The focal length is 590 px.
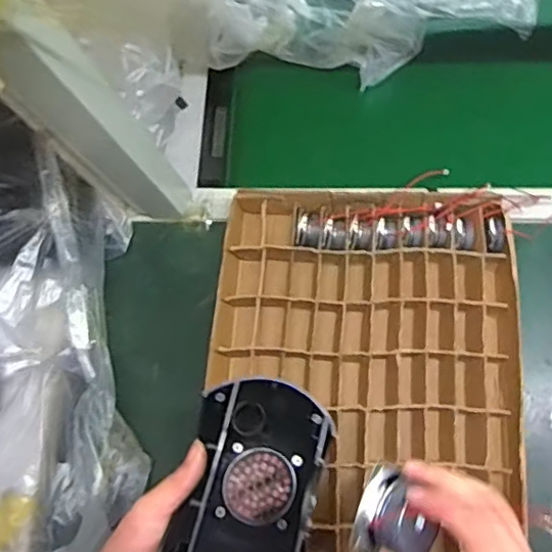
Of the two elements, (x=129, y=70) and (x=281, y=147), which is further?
(x=281, y=147)

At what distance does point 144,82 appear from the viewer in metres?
0.641

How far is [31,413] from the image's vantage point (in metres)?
0.670

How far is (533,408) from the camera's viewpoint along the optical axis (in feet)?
2.006

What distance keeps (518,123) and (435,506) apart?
70.3 centimetres

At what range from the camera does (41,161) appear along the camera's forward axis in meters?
0.658

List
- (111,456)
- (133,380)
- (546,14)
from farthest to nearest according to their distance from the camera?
(546,14) → (133,380) → (111,456)

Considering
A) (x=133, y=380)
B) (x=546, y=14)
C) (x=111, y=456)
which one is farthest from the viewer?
(x=546, y=14)

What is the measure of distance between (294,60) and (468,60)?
265mm

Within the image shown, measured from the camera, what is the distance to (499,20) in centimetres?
74.3

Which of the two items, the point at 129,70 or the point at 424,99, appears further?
the point at 424,99

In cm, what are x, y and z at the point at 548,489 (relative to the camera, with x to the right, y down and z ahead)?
(29.1, 22.7, 59.8)

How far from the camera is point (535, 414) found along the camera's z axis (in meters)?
0.610

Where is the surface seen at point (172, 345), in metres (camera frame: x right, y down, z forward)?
(-0.113, 0.078, 0.709)

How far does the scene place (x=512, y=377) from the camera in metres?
0.579

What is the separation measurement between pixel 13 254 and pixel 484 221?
1.608 feet

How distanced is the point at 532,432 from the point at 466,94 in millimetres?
509

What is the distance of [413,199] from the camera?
0.639 meters

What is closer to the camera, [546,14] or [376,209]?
[376,209]

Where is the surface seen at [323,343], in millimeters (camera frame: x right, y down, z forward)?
(57, 76, 670)

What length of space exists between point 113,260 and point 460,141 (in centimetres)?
53.5

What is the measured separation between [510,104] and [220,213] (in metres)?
0.468

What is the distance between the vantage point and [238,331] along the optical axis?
2.273ft
